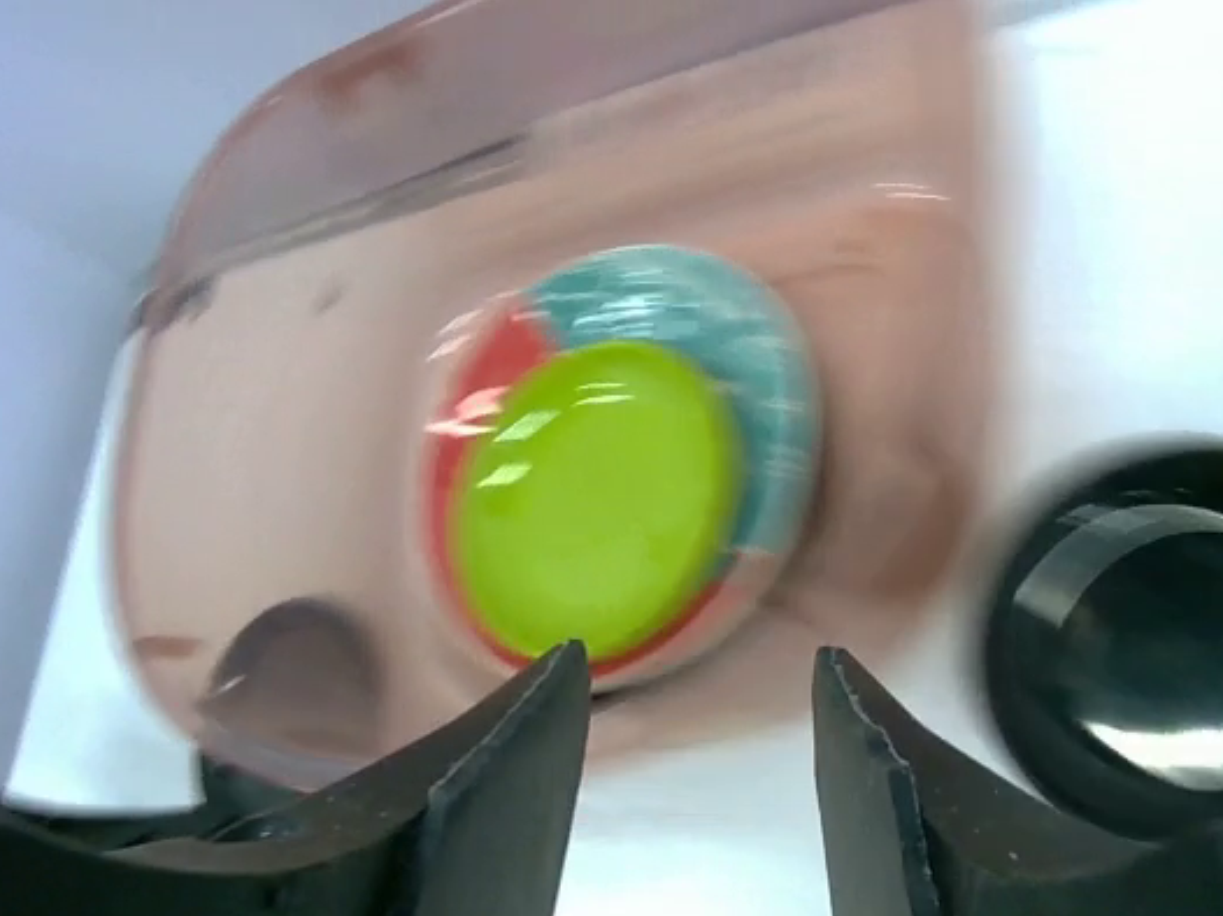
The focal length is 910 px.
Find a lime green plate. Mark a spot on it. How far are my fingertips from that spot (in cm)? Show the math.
Where the fingertips would meet: pixel (699, 668), depth ≈ 14.9 cm
Lime green plate: pixel (594, 505), depth ≈ 39.6 cm
Forward = object depth - fingertip depth = 39.6 - 14.9 = 24.7 cm
Right of the fingertips ≈ -5.6 cm
Down from the fingertips ≈ -4.3 cm
Total distance = √(forward² + right² + down²) = √(24.7² + (-5.6)² + (-4.3)²) = 25.7 cm
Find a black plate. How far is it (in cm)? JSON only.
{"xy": [1193, 647], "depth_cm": 32.6}
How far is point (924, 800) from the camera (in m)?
0.09
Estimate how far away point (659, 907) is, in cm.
40.8
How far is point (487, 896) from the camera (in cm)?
8.9
